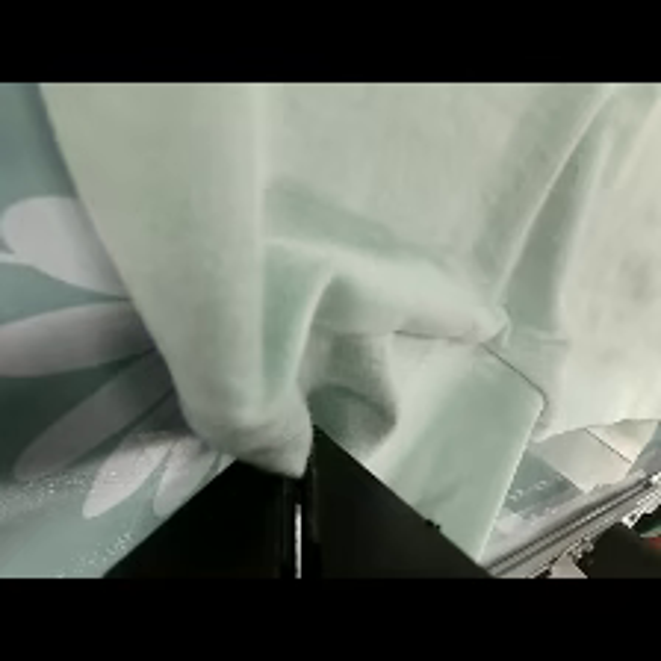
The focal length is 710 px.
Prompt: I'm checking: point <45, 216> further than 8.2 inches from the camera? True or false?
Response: false

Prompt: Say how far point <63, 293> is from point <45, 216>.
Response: It's about 12 millimetres.

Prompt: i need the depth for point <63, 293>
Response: Somewhere near 95 millimetres.

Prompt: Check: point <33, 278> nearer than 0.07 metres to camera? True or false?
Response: false

